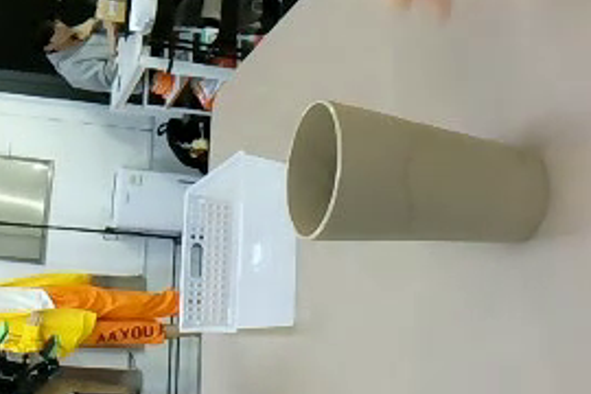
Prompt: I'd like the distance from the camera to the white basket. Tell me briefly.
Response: About 107.5 centimeters from the camera.

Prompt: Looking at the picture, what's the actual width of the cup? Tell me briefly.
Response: 7.1 centimeters wide.

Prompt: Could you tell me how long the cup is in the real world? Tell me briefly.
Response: Approximately 17.3 centimeters.

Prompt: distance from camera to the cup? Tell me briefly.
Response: Around 45.2 centimeters.

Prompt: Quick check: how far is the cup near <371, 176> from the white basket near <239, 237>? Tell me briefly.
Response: 63.2 centimeters

